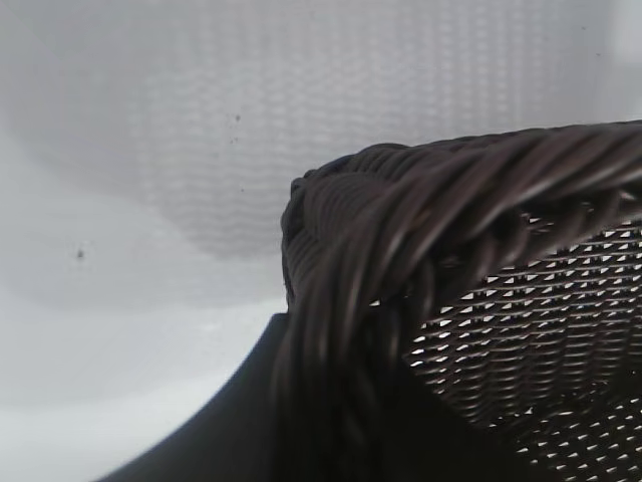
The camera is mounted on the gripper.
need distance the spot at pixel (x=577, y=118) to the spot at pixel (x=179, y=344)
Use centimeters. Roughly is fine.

26 cm.

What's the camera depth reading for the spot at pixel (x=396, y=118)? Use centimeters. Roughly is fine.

27 cm.

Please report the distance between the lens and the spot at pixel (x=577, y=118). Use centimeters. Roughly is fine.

31 cm.

